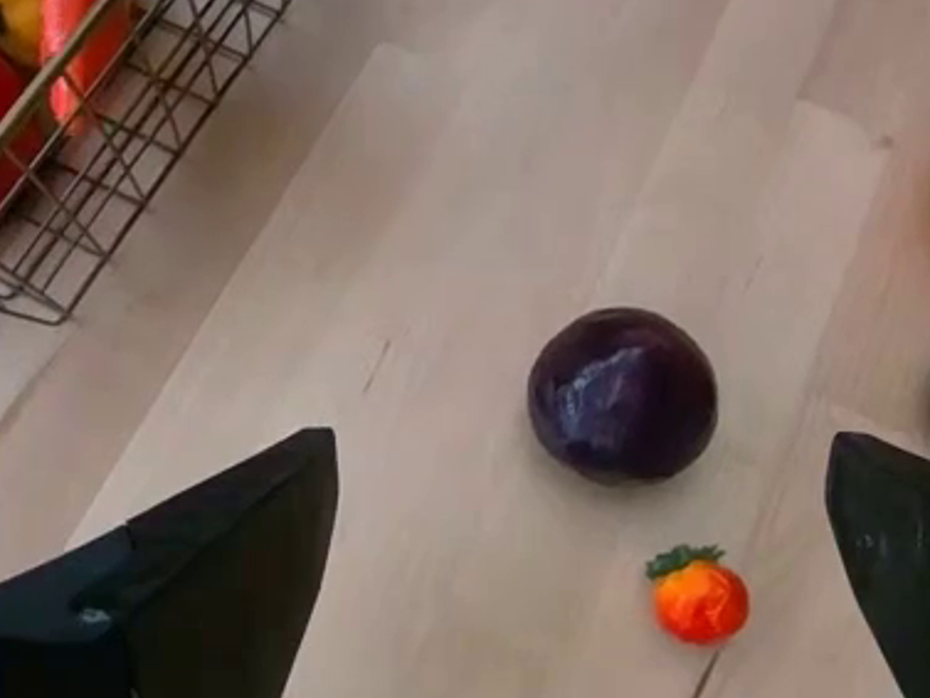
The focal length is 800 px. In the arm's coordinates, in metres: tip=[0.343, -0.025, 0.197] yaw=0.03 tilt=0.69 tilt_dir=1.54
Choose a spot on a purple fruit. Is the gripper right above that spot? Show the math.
Purple fruit: at (625, 390)
Where the gripper would land: (490, 567)
Offset right in the picture ≈ 0.046 m
Offset up in the picture ≈ 0.057 m
Picture right, in the arm's axes = (cos(yaw), sin(yaw)) = (cos(0.03), sin(0.03)) = (1.000, 0.030)
Picture up, in the arm's axes = (-sin(yaw), cos(yaw)) = (-0.030, 1.000)
Move = offset right × picture right + offset up × picture up = 0.046 × (1.000, 0.030) + 0.057 × (-0.030, 1.000) = (0.044, 0.058) m
Target = tip + move = (0.343, -0.025) + (0.044, 0.058) = (0.387, 0.033) m
Distance to move = √(0.044² + 0.058²) = 0.073 m
Lined up (within 0.02 m)? 0.073 ≥ 0.02, so no
